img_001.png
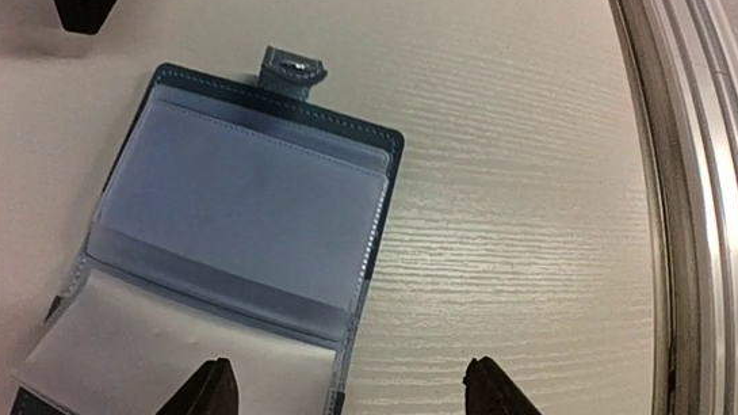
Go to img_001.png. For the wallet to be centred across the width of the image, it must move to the right.
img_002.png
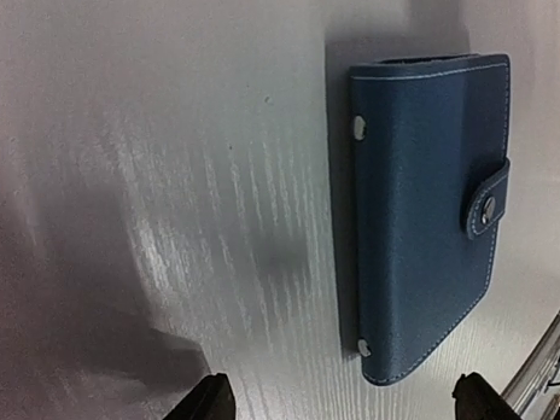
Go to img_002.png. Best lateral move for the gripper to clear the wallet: left.
